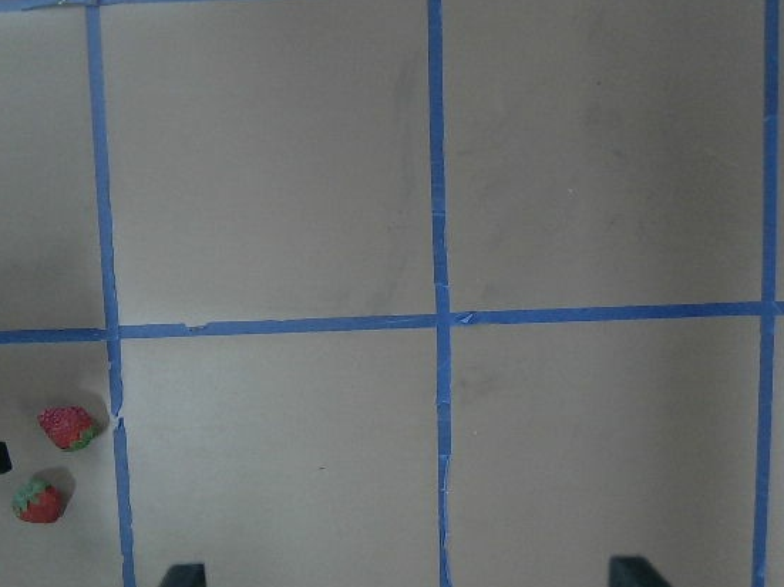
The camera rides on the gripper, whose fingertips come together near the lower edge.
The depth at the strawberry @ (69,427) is 0.467 m.
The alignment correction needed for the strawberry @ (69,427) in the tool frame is 0.217 m to the left and 0.037 m down.
